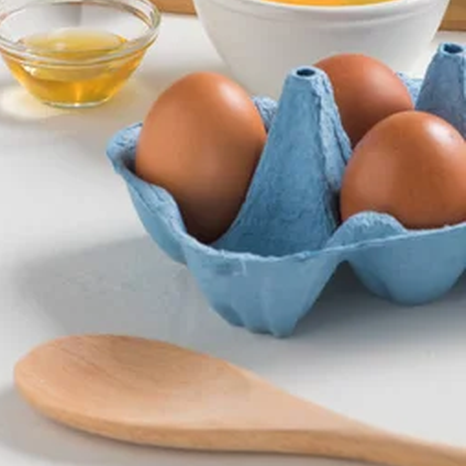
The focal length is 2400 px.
In this image, is the white ceramic bowl at [314, 30] over 600 millimetres away from the camera?
Yes
Find the distance between the brown egg at [202, 149] and the camera. Use mm. Number only.
791
please estimate depth for the small glass bowl at [72, 41]
Use mm. Number only.
946
Need depth of the point at [417, 279] from the camera. Use mm. Number only.
777
How much distance separates the camera from the point at [411, 266] (mm)? Number only.
772
How far apart are the white ceramic bowl at [314, 30] and the small glass bowl at [72, 41] in real space, point to point (mm)? Number only.
113
Now find how far the point at [417, 279] is from the brown egg at [202, 149]. Use mm. Number only.
81
